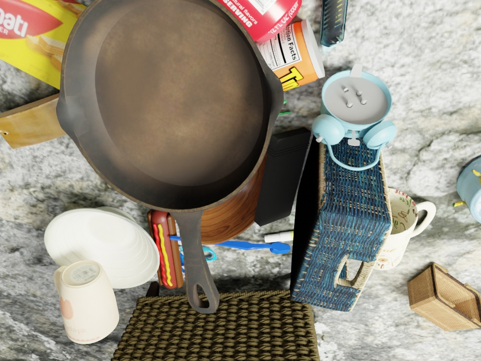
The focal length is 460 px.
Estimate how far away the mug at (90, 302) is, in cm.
70.5
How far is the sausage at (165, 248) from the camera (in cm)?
71.2
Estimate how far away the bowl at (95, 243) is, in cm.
71.1
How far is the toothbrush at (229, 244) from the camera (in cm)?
69.6
